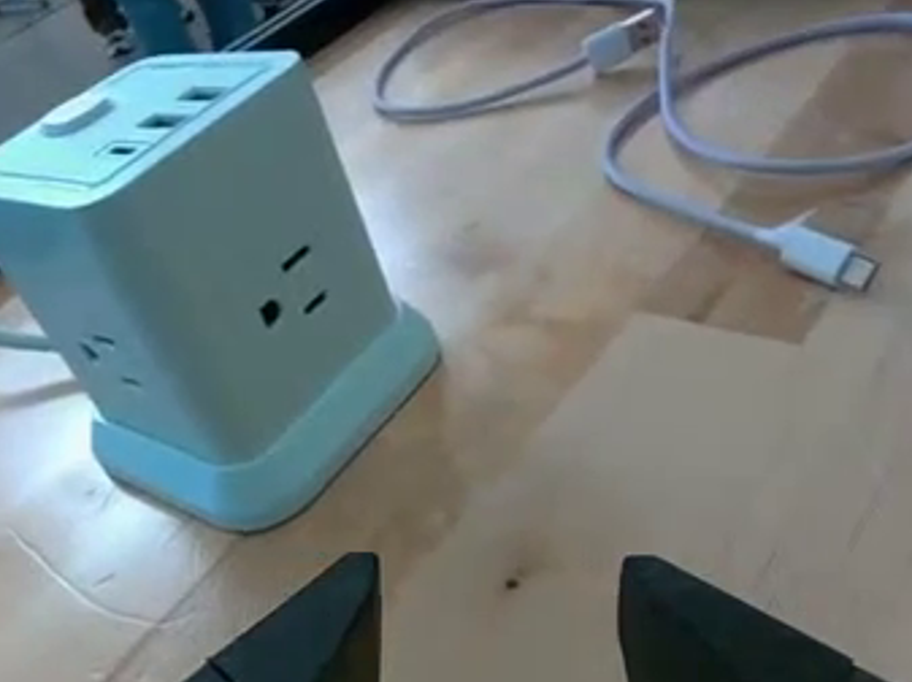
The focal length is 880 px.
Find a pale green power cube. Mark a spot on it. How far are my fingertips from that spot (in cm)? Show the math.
Where the fingertips would meet: at (504, 592), depth ≈ 11.0 cm
Pale green power cube: at (215, 269), depth ≈ 18.7 cm
Forward = object depth − fingertip depth = 18.7 − 11.0 = 7.7 cm
Right of the fingertips ≈ -5.4 cm
Down from the fingertips ≈ -5.5 cm
Total distance = √(forward² + right² + down²) = √(7.7² + (-5.4)² + (-5.5)²) = 10.9 cm
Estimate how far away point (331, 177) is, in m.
0.205
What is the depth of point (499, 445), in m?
0.211
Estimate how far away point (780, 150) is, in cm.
27.1
